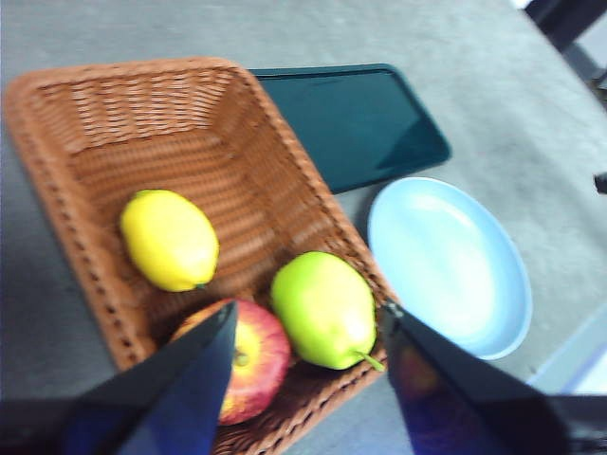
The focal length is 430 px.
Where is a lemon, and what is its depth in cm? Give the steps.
Position in the image: (169, 234)
Opposite edges: (154, 190), (187, 289)
Size in pixels = sqrt((187 - 154)^2 + (289 - 190)^2) = 104 px
Real size: about 7.2 cm
Distance = focal length * real size / size in pixels = 430 * 7.2 / 104 = 29.8 cm
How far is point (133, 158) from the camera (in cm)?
35.8
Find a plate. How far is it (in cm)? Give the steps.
Position in the image: (451, 264)
Opposite edges: (398, 181), (508, 352)
Size in pixels = sqrt((508 - 398)^2 + (352 - 181)^2) = 203 px
Real size: about 20.6 cm
Distance = focal length * real size / size in pixels = 430 * 20.6 / 203 = 43.6 cm
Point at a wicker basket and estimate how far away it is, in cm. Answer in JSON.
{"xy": [191, 127], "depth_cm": 39.6}
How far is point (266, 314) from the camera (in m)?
0.27
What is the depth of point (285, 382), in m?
0.31
